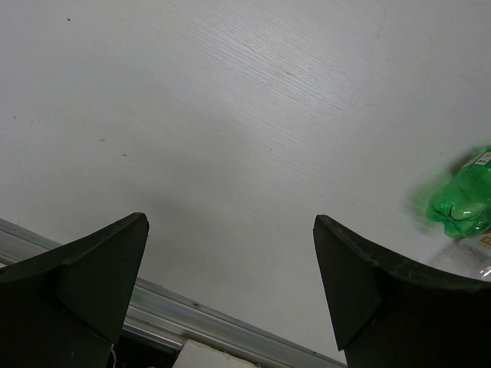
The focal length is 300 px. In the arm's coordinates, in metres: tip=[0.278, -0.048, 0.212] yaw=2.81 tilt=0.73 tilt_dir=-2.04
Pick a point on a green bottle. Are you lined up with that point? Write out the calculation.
Green bottle: pixel (461, 203)
Going straight down, the gripper lands at: (215, 172)
Error right in the picture ≈ 0.261 m
Error up in the picture ≈ -0.029 m
Picture right, in the arm's axes = (cos(yaw), sin(yaw)) = (cos(2.81), sin(2.81)) = (-0.946, 0.326)
Picture up, in the arm's axes = (-sin(yaw), cos(yaw)) = (-0.326, -0.946)
Move = error right · picture right + error up · picture up = 0.261 · (-0.946, 0.326) + (-0.029) · (-0.326, -0.946) = (-0.237, 0.113) m
Target = tip + move = (0.278, -0.048) + (-0.237, 0.113) = (0.041, 0.065) m
Distance to move = √((-0.237)² + 0.113²) = 0.263 m
Lined up (within 0.02 m)? 0.263 ≥ 0.02, so no
